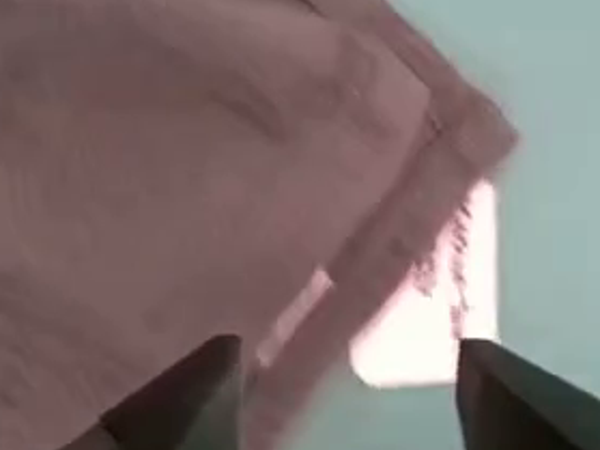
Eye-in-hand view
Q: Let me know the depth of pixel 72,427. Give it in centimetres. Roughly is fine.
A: 16 centimetres.
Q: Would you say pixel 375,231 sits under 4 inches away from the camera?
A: No.
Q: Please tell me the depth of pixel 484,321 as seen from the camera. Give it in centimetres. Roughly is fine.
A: 19 centimetres.
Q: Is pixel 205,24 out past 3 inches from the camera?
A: Yes.
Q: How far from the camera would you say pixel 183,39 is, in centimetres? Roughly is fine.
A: 16 centimetres.
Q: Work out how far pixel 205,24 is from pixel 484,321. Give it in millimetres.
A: 105 millimetres.
